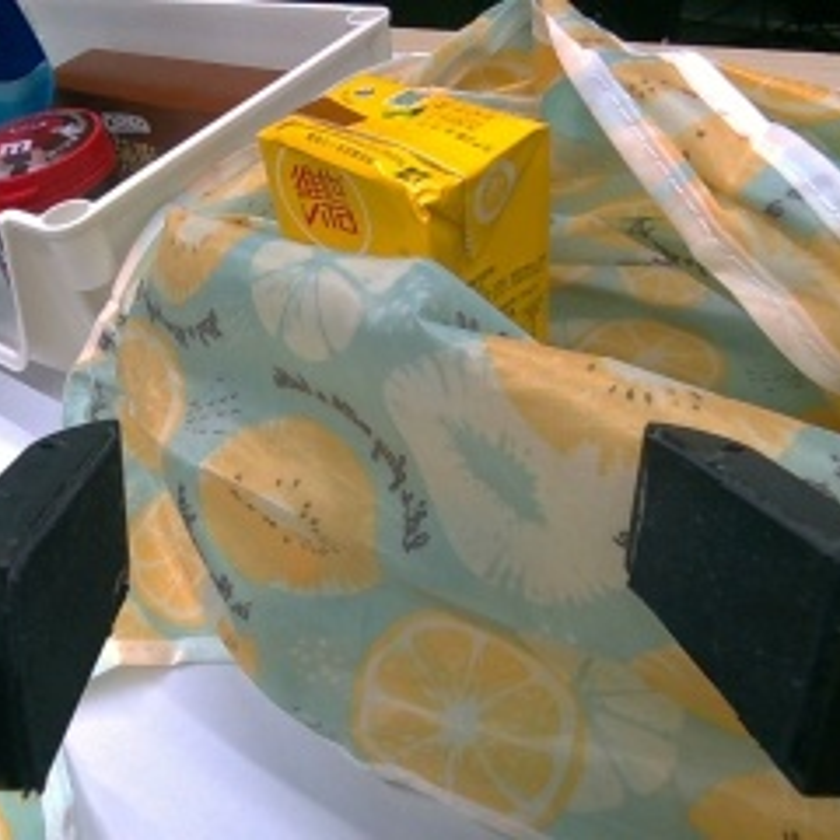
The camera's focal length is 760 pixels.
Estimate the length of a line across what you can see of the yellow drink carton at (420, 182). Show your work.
Actual size ≈ 7.4 cm
Edge pixels: (276, 123), (548, 234)
Size in pixels = √((548 - 276)² + (234 - 123)²) = 294 px
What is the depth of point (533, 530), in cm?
11.4
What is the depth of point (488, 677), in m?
0.14
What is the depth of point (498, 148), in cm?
16.7
